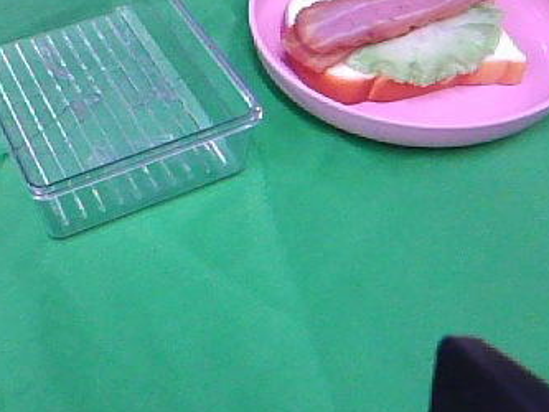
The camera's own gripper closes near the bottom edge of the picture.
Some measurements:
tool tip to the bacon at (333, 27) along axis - 40 cm
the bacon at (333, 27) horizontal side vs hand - right
